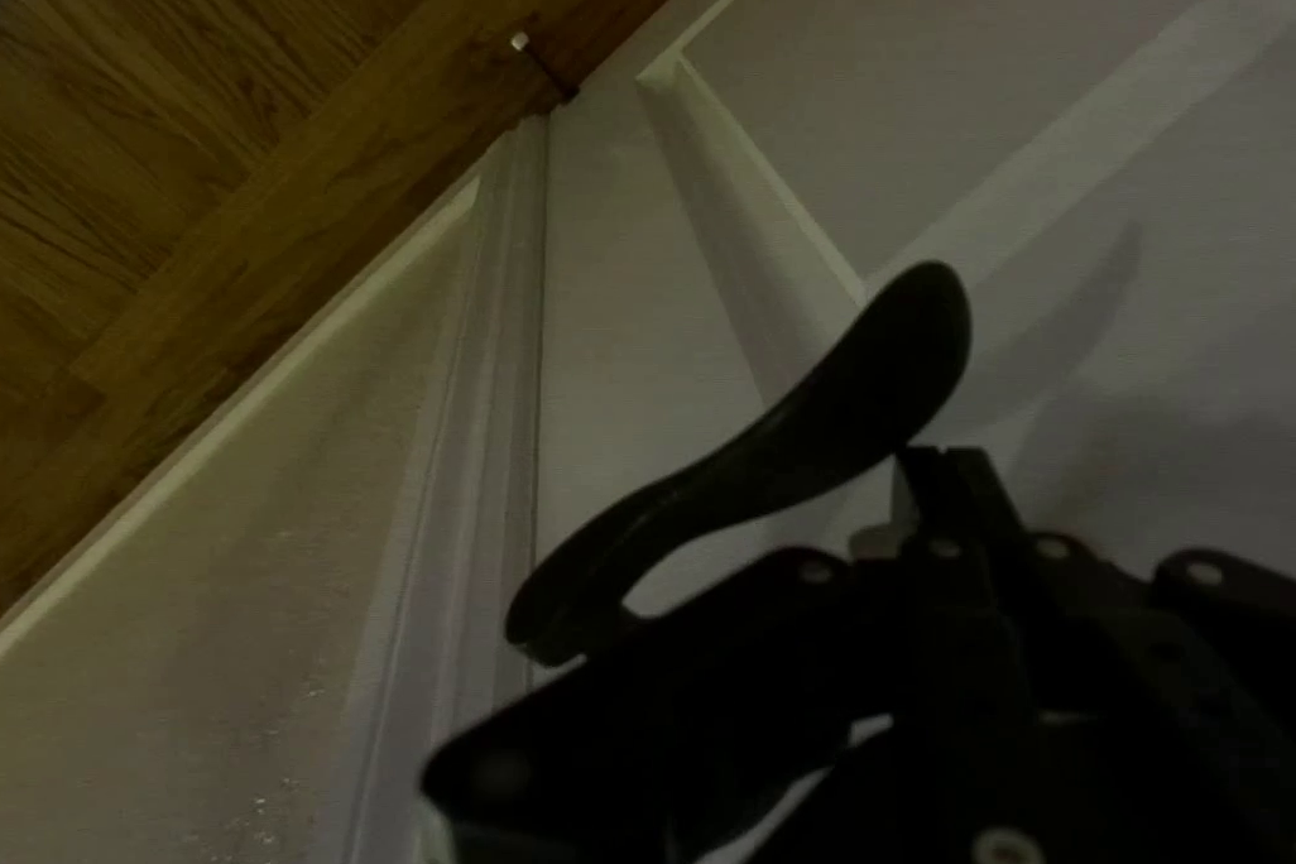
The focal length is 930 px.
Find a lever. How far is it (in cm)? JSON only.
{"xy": [774, 452], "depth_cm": 15.9}
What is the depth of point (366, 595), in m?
0.41
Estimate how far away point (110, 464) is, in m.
1.10
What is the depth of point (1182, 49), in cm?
27.9
